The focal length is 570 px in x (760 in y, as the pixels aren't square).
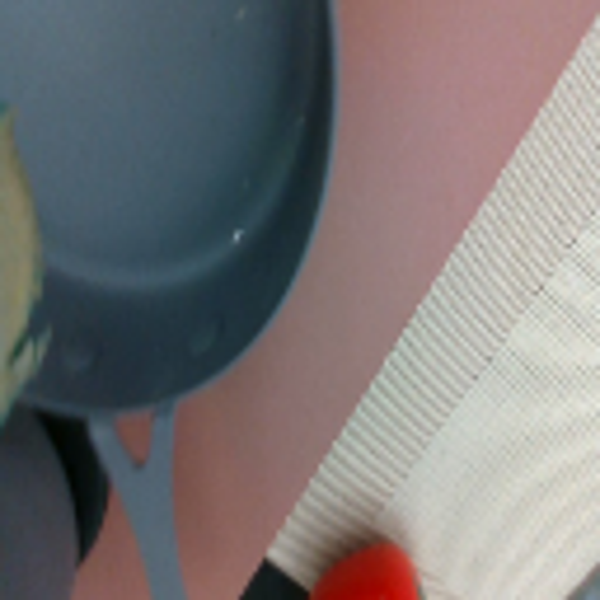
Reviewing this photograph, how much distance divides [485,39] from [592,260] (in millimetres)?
86

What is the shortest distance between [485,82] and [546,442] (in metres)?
0.132

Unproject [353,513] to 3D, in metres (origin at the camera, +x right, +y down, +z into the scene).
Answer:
(0.025, 0.072, 0.264)

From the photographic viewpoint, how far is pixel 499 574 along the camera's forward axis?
0.945 feet

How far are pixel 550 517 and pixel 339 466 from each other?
4.35 inches

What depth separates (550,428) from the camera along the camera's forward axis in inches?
10.35

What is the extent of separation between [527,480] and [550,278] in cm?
7.8

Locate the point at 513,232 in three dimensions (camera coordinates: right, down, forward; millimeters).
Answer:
(84, -22, 225)

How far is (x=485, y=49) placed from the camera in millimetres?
200

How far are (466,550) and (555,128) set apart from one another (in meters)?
0.154

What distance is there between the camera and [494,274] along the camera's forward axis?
0.757 ft

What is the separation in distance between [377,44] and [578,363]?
0.463 feet

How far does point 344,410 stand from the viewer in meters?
0.237

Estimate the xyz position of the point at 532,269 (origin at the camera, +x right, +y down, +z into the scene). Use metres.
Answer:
(0.094, -0.011, 0.233)

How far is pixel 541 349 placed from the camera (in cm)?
24.8

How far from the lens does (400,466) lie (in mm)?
256

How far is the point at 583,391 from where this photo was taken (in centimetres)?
25.8

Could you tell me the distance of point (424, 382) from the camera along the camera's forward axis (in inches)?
9.54
